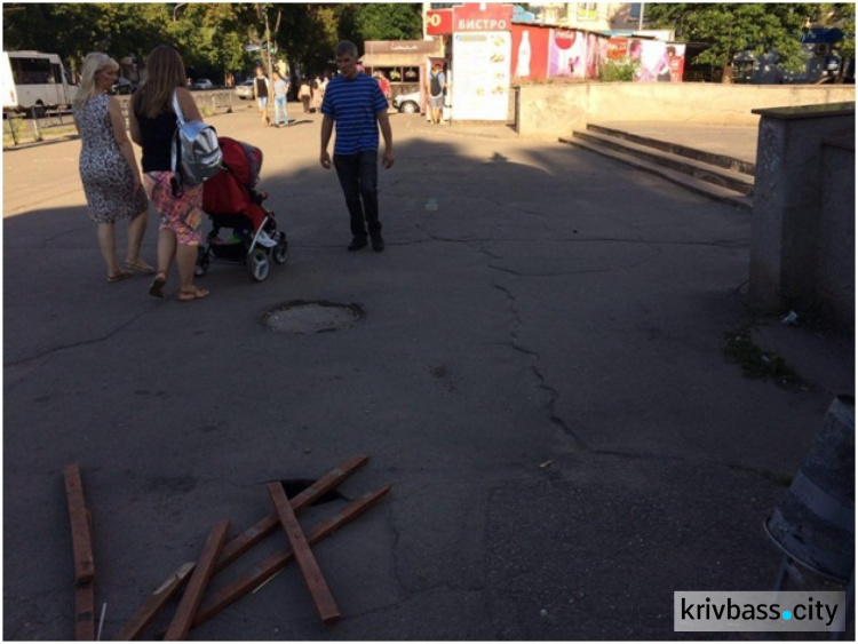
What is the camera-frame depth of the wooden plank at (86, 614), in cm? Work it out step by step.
Edge pixels: (85, 583), (85, 641)
Physical size across the line of sight ≈ 21.4 cm
Apparent size = 641 - 583 = 58 px
Focal length ≈ 730 px
Distance from the camera = focal length * physical size / apparent size = 730 * 21.4 / 58 = 269.3 cm
